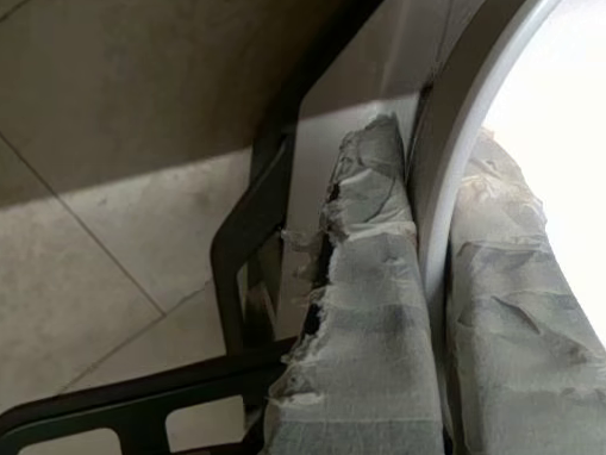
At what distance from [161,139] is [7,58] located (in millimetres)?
161

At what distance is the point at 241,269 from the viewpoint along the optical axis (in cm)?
62.4

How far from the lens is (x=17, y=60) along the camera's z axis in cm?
74.6

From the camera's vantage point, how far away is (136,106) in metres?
0.78

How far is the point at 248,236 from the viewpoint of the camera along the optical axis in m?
0.61

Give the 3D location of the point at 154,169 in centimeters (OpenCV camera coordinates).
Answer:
(-15.2, -6.0, 80.8)

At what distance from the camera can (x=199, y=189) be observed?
32.46 inches

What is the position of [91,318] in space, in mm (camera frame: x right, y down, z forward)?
(-226, 98, 853)

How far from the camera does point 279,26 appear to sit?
2.558 feet

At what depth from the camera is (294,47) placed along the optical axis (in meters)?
0.79

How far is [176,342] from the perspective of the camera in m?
0.88

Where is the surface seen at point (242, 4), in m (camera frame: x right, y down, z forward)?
(-0.059, -0.222, 0.766)

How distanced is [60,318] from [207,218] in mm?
189

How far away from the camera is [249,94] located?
31.43 inches

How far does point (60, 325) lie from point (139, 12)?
342mm
